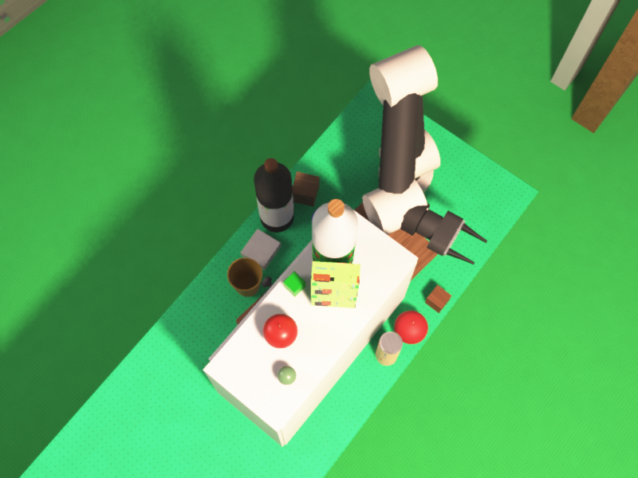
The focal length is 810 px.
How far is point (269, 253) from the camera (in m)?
2.03
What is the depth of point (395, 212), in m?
1.84
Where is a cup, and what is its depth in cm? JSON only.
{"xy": [245, 276], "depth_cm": 203.5}
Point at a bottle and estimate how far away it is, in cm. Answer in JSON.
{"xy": [274, 196], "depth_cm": 186.6}
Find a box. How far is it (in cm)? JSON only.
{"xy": [261, 248], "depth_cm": 203.5}
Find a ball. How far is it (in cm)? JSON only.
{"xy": [286, 375], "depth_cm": 163.3}
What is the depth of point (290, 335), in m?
1.64
